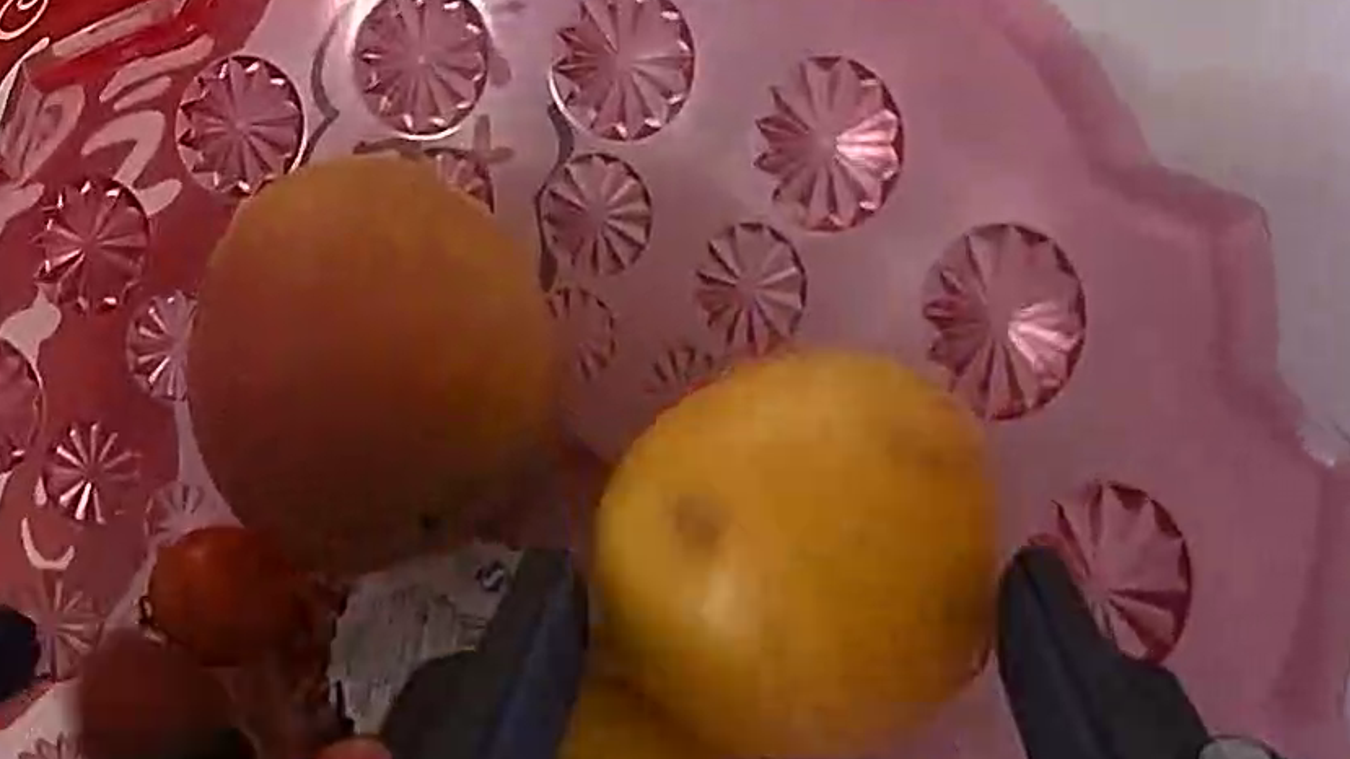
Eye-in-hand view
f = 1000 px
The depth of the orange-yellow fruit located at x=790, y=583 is 10.5 cm.
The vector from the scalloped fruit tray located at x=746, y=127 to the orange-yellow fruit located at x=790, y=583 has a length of 9.4 cm.
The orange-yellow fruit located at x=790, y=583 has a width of 4.7 cm.
